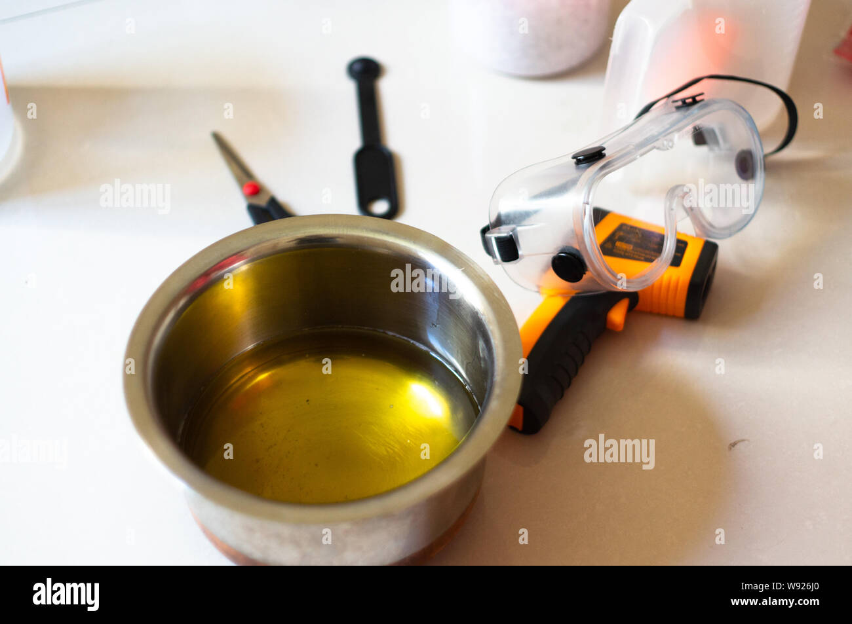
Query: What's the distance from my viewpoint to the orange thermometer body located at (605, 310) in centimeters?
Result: 67
